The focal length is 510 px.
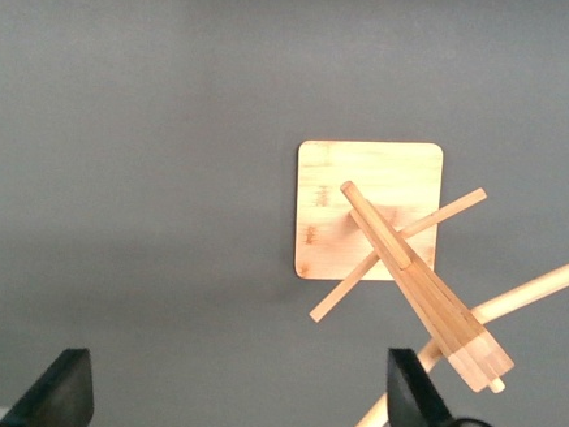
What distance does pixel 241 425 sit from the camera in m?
0.644

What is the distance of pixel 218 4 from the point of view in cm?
53.5

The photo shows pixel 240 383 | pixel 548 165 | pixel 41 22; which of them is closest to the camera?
pixel 41 22

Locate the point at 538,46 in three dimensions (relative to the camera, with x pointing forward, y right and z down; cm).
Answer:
(55.6, 28.0, -18.5)

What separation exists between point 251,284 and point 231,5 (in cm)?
31.9

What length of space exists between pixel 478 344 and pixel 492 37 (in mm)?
416

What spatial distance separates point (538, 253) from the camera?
0.608 meters

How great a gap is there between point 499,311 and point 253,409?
43.7 centimetres

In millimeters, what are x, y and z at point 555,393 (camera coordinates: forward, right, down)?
(647, 336, 224)

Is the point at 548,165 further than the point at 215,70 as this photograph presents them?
Yes

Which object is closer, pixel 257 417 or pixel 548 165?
pixel 548 165

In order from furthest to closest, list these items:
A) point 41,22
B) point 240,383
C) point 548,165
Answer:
point 240,383 → point 548,165 → point 41,22

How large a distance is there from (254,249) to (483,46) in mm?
344

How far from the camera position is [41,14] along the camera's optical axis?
531 mm

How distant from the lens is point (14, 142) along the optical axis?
22.04 inches

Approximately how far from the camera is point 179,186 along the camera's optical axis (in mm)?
577

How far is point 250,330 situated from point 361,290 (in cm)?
14.1

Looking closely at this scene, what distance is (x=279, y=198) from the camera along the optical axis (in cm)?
58.3

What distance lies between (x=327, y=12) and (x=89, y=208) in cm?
35.1

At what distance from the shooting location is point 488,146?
57.8cm

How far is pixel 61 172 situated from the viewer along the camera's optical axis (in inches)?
22.40

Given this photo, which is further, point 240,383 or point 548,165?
point 240,383

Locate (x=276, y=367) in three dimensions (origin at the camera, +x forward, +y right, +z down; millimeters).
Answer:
(629, -10, 189)
